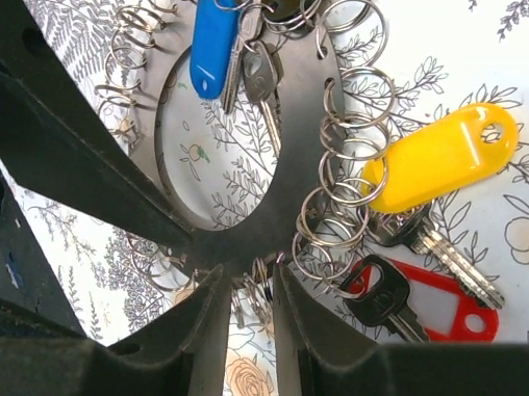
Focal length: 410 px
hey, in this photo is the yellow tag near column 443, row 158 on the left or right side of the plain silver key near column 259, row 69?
right
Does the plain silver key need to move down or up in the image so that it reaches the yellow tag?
down
